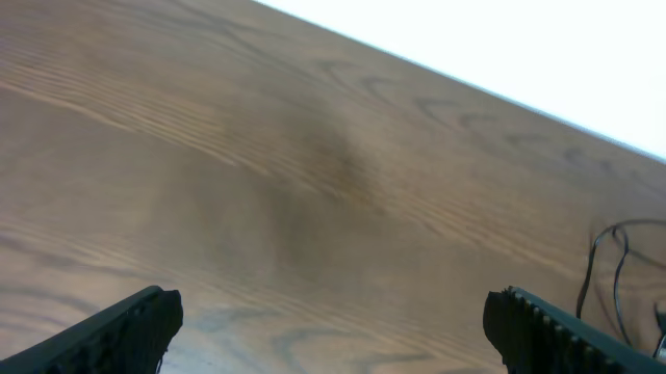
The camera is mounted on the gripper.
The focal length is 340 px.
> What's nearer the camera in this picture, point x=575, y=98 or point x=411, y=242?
point x=411, y=242
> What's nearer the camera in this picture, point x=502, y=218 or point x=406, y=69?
point x=502, y=218
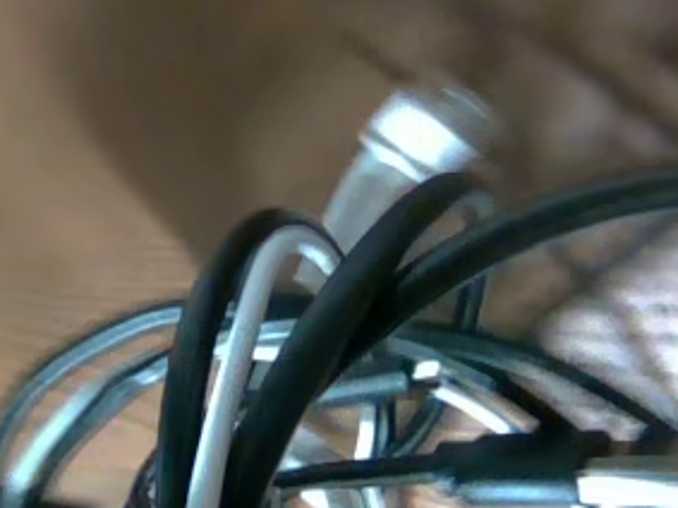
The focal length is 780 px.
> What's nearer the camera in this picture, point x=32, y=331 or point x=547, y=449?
point x=547, y=449
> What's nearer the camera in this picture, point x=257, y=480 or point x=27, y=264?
point x=257, y=480
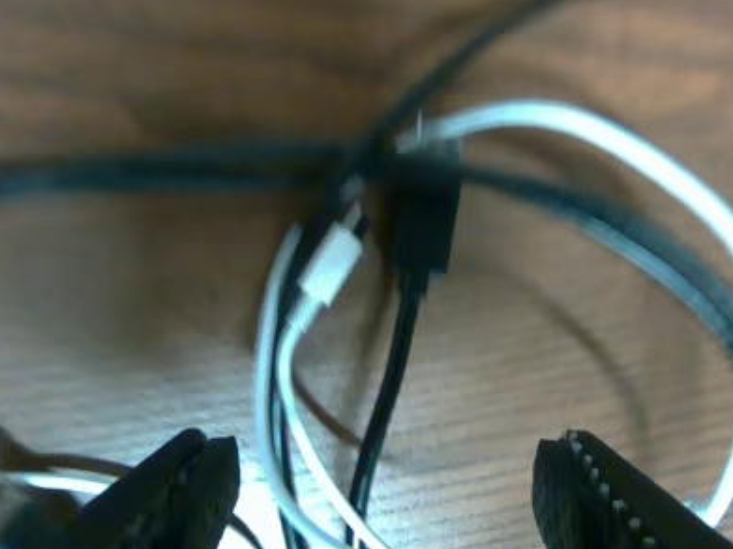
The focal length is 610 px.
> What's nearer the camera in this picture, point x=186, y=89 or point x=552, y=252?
point x=186, y=89
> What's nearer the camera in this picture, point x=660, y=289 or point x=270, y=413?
point x=270, y=413
